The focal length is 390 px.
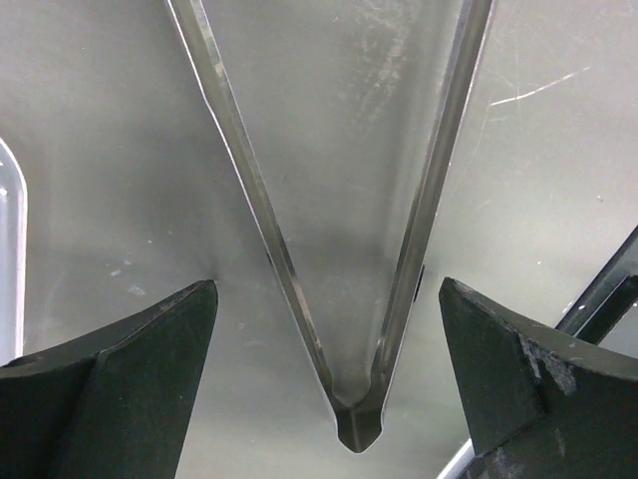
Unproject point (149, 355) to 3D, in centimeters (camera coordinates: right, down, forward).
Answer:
(-4.3, 2.9, 9.6)

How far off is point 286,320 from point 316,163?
0.069 m

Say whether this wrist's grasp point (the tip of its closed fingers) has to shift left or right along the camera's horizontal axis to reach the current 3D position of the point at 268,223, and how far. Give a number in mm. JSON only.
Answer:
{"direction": "left", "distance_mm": 21}

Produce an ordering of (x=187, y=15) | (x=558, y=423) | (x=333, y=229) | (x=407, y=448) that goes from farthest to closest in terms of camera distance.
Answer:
(x=407, y=448), (x=333, y=229), (x=187, y=15), (x=558, y=423)

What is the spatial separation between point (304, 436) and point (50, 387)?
16.1 centimetres

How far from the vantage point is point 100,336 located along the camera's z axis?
0.091 metres

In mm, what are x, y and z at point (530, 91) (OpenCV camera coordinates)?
(68, -49, 126)

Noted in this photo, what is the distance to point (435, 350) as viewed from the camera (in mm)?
177

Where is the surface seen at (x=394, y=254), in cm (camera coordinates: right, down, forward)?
(2.7, 0.6, 15.2)

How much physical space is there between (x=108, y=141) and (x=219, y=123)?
0.038 meters

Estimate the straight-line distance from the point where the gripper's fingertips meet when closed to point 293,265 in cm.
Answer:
1.6

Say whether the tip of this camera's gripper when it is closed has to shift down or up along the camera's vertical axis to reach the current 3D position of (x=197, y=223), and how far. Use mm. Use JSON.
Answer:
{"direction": "up", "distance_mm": 25}

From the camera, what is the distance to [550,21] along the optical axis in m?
0.117

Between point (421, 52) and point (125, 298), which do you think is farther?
point (125, 298)

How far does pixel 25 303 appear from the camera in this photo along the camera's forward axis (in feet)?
0.498

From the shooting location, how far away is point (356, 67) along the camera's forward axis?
120mm

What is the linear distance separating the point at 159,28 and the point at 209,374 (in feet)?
0.456

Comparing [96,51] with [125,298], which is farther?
[125,298]

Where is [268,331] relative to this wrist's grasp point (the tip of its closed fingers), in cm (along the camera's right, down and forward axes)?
(-2.5, 2.0, 1.8)

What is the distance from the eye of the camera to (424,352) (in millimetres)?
177

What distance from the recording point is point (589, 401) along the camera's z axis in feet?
0.209

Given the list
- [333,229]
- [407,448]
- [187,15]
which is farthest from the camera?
[407,448]

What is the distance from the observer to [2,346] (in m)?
0.160

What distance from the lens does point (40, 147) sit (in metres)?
0.127

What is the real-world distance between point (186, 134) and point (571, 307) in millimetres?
172

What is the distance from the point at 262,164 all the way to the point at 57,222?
7.8cm
